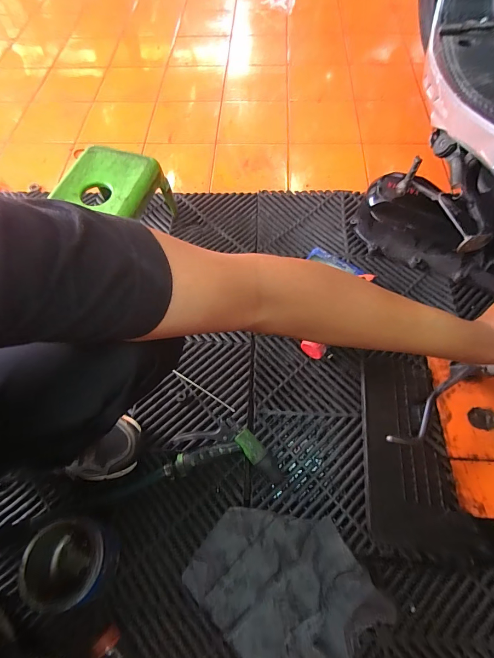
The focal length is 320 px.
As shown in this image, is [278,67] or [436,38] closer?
[436,38]

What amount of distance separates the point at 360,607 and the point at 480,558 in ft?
0.60

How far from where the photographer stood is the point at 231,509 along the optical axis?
489mm

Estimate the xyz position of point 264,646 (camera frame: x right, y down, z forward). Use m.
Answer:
(0.022, 0.414, 0.418)

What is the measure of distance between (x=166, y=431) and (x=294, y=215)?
558 mm

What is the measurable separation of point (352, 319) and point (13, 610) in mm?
603

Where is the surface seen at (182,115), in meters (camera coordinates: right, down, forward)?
(-0.202, -0.671, 1.007)

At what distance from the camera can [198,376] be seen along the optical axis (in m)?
0.60

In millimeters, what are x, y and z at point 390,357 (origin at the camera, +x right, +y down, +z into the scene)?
(266, 53, 594)

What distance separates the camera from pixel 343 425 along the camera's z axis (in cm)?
55.1

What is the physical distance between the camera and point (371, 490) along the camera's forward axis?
0.50 m

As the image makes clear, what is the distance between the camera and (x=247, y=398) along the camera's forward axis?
572mm

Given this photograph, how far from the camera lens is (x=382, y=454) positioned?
1.714 ft

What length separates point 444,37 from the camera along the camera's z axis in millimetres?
540

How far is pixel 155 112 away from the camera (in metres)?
1.01

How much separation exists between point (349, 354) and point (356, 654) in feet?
1.40

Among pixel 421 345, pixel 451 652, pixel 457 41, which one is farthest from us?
pixel 457 41

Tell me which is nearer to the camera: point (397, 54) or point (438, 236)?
point (438, 236)

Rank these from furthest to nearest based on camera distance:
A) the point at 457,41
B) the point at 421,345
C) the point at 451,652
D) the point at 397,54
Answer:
the point at 397,54 > the point at 457,41 > the point at 451,652 > the point at 421,345

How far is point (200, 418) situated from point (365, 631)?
369 millimetres

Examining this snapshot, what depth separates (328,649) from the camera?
1.333 feet

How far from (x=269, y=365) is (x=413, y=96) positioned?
1.00m

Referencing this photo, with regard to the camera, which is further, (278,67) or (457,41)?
(278,67)
